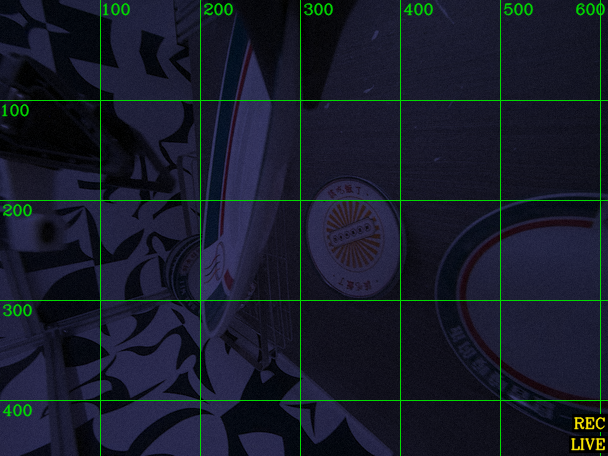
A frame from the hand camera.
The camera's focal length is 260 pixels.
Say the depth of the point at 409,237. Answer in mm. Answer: Somewhere near 355 millimeters.
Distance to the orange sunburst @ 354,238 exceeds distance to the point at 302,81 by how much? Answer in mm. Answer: My estimate is 314 millimeters.
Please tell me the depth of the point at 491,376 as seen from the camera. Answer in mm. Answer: 269 millimeters from the camera.
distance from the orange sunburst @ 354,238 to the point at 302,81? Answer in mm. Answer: It's about 329 millimeters.
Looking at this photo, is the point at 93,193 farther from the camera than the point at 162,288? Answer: No
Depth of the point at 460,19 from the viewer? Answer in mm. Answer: The point at 460,19 sits about 286 millimeters away.
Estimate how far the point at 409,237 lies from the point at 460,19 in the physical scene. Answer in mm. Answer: About 232 millimeters apart.
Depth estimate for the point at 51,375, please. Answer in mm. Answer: The camera is 526 millimeters from the point at 51,375.
